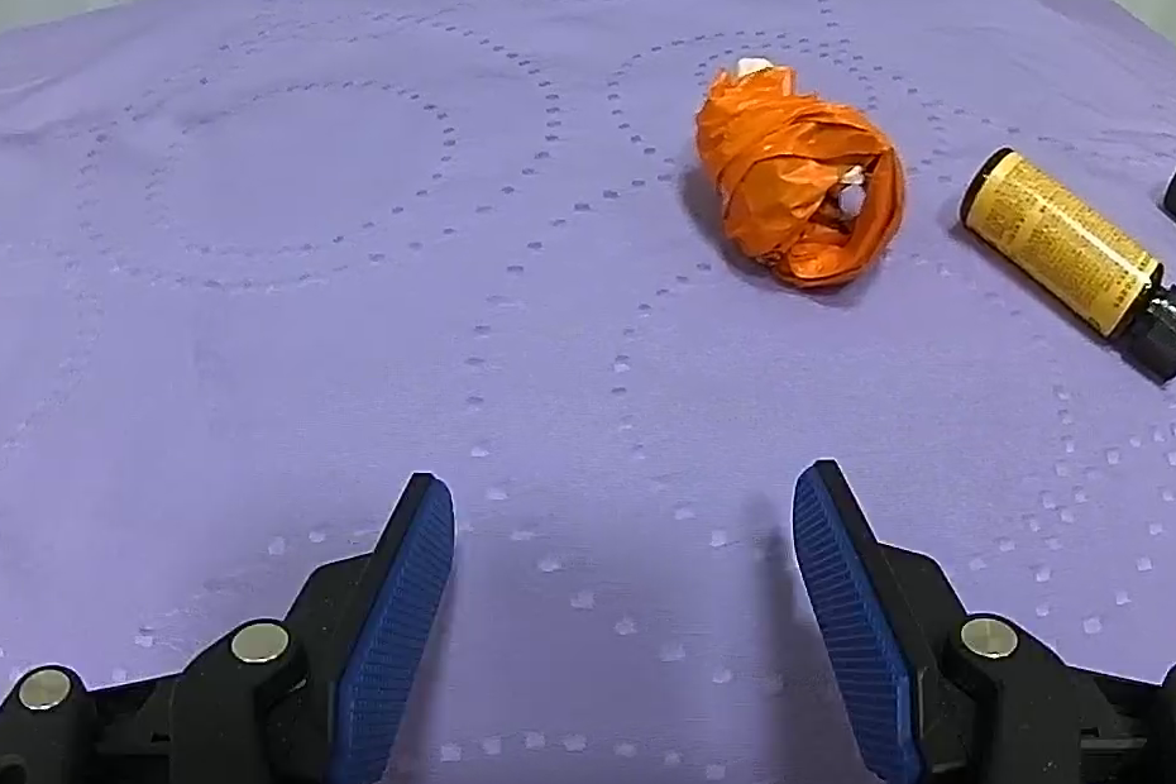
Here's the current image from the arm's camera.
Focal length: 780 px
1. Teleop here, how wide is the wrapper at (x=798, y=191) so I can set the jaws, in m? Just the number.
0.054
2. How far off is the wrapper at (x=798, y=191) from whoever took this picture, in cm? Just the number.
16.5
